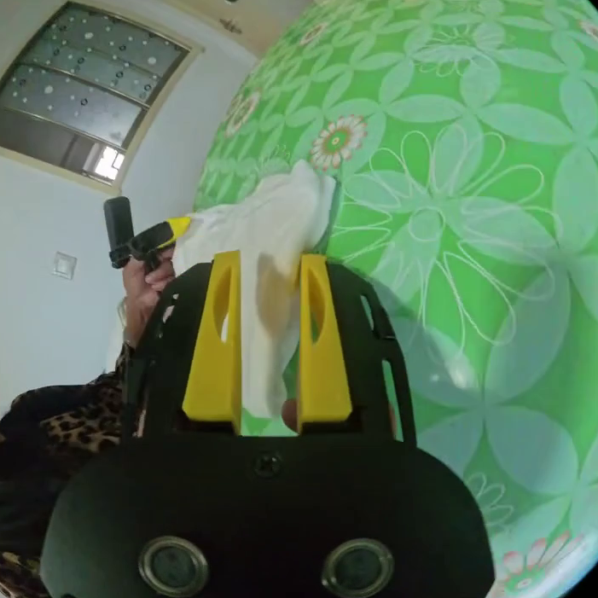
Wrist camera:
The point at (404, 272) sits 119 mm from the camera.
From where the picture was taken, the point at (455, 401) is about 90 mm away.
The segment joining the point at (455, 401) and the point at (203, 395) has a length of 102 mm.
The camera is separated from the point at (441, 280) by 105 mm.
